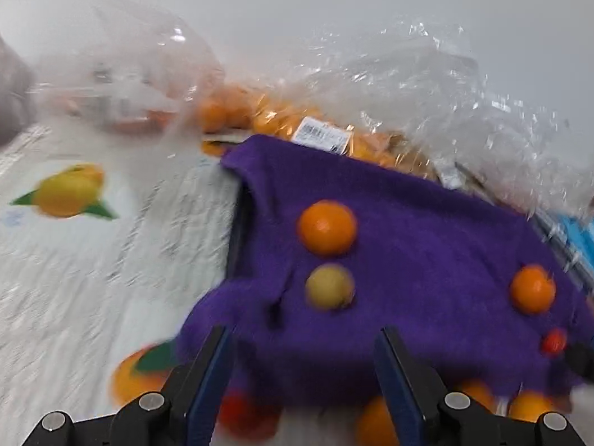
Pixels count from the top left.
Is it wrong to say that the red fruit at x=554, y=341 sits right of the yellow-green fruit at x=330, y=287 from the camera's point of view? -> No.
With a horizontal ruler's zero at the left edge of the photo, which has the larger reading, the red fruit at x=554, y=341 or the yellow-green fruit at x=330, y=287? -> The red fruit.
